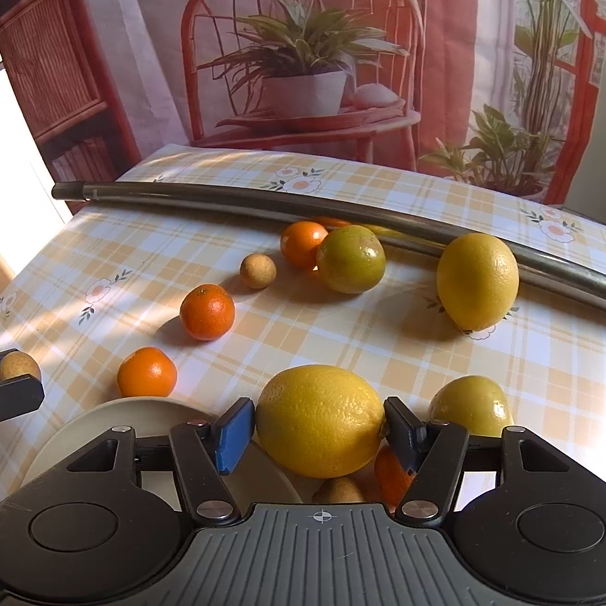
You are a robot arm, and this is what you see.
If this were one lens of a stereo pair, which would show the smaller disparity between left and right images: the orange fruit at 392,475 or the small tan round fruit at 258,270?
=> the small tan round fruit
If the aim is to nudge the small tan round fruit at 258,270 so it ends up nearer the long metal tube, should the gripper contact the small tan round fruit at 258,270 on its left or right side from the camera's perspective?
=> left
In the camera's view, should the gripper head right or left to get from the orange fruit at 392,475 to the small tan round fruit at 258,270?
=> left
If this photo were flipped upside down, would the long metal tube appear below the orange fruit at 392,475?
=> yes
